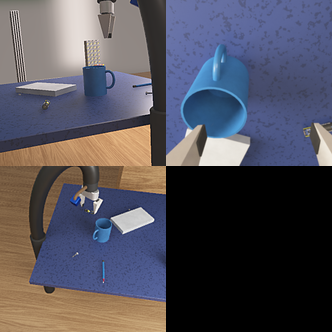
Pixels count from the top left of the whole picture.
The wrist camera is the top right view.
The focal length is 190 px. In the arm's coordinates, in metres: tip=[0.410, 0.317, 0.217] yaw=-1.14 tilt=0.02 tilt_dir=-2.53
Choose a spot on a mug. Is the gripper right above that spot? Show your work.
Mug: pixel (217, 102)
Where the gripper would land: (256, 39)
Error right in the image ≈ -0.074 m
Error up in the image ≈ -0.110 m
Image right, in the arm's axes = (cos(yaw), sin(yaw)) = (cos(-1.14), sin(-1.14)) = (0.418, -0.909)
Image up, in the arm's axes = (-sin(yaw), cos(yaw)) = (0.909, 0.418)
Move = error right * image right + error up * image up = -0.074 * (0.418, -0.909) + (-0.110) * (0.909, 0.418) = (-0.131, 0.021) m
Target = tip + move = (0.410, 0.317) + (-0.131, 0.021) = (0.279, 0.338) m
Length of the move = sqrt((-0.131)^2 + 0.021^2) = 0.133 m
Lined up (within 0.02 m)? 0.133 >= 0.02, so no
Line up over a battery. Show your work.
Battery: pixel (326, 126)
Where the gripper would land: (256, 39)
Error right in the image ≈ 0.145 m
Error up in the image ≈ -0.185 m
Image right, in the arm's axes = (cos(yaw), sin(yaw)) = (cos(-1.14), sin(-1.14)) = (0.418, -0.909)
Image up, in the arm's axes = (-sin(yaw), cos(yaw)) = (0.909, 0.418)
Move = error right * image right + error up * image up = 0.145 * (0.418, -0.909) + (-0.185) * (0.909, 0.418) = (-0.108, -0.209) m
Target = tip + move = (0.410, 0.317) + (-0.108, -0.209) = (0.302, 0.108) m
Length of the move = sqrt((-0.108)^2 + (-0.209)^2) = 0.235 m
Lined up before the move (within 0.02 m)? 0.235 >= 0.02, so no
